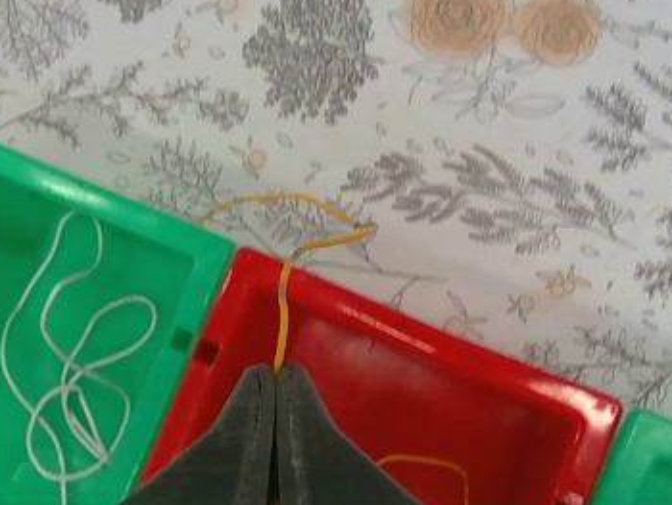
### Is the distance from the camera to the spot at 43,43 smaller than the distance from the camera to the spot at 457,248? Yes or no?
No.

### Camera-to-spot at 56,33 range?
It's roughly 346 mm from the lens.

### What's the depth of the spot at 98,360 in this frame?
It's about 315 mm away.

